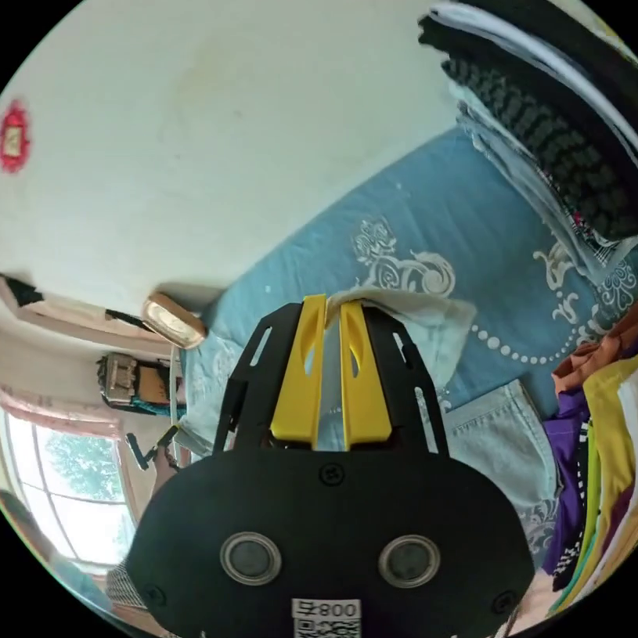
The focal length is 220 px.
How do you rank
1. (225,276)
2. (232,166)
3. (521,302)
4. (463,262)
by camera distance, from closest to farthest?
1. (521,302)
2. (463,262)
3. (232,166)
4. (225,276)

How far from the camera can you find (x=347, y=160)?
586 millimetres

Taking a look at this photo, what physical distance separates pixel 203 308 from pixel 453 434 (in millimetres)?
1504

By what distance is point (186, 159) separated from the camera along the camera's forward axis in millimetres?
499

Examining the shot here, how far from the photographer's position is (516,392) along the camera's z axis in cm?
29.2

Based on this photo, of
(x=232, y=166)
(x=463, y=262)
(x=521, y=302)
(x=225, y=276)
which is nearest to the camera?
(x=521, y=302)

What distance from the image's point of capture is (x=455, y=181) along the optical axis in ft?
1.43

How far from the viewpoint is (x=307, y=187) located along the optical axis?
0.68 metres

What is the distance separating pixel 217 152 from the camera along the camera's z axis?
50.5 centimetres

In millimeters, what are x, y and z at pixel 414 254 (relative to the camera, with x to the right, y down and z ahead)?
(238, -159, 502)

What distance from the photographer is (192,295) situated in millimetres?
1235

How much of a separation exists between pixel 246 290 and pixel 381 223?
2.347 ft

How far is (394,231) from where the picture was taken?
21.63 inches

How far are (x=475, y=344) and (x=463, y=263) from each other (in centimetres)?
18.0

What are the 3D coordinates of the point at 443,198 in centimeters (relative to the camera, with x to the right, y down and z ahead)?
(31.9, -30.9, 45.8)

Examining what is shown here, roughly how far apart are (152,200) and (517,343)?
1134 millimetres

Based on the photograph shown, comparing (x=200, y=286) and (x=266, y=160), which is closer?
(x=266, y=160)

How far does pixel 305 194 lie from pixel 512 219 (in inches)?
25.41

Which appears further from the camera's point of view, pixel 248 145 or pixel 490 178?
pixel 248 145

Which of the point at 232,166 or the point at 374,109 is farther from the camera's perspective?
the point at 232,166

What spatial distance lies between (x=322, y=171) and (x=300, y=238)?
27.4 centimetres

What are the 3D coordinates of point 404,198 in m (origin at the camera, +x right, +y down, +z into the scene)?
(0.241, -0.342, 0.539)

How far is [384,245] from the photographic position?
565 millimetres
